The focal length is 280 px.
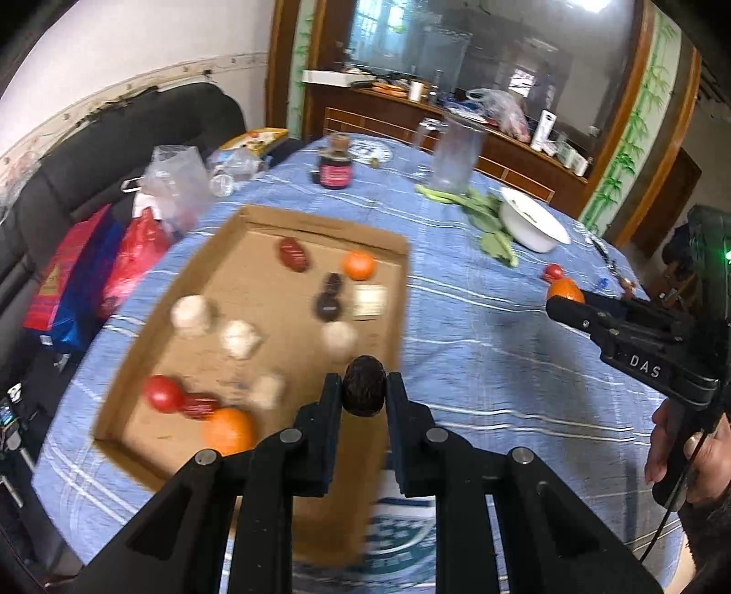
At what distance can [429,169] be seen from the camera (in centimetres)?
45.0

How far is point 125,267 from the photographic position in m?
0.457

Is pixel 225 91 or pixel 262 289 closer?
pixel 262 289

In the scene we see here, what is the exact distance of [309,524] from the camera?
0.146 metres

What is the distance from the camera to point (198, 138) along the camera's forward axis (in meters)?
0.830

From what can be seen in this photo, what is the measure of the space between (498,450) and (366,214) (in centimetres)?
33.1

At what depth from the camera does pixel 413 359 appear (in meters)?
0.244

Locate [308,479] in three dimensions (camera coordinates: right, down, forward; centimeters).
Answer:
(-1.5, 4.5, 6.3)

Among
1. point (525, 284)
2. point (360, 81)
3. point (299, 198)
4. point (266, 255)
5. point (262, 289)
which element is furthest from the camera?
point (360, 81)

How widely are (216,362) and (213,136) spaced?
3.735 ft

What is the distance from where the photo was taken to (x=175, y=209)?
55.8cm

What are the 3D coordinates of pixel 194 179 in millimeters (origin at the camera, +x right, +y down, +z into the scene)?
(-444, -334, 582)

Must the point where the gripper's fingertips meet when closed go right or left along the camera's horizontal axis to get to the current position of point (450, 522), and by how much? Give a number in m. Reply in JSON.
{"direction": "right", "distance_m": 0.018}

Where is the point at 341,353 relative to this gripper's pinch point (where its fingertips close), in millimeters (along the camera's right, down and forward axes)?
(-17, 1, 87)

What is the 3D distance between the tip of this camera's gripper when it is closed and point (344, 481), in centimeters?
9.9

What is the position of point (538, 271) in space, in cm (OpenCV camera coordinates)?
(27.2, -5.6, 37.3)

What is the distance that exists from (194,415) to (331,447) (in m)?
0.149

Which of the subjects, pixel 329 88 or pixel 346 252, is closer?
pixel 346 252

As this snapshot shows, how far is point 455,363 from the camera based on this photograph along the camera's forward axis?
242 mm

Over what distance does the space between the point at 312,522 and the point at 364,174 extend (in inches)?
19.82

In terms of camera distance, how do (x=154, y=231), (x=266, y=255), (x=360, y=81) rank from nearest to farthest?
(x=266, y=255) < (x=154, y=231) < (x=360, y=81)

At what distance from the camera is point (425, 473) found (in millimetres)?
66

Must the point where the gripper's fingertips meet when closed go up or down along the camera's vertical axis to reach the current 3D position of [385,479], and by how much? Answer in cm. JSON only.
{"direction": "down", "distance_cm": 9.1}

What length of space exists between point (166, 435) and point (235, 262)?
0.195 m

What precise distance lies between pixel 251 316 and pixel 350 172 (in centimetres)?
28.8

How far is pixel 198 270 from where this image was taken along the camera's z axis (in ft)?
0.801
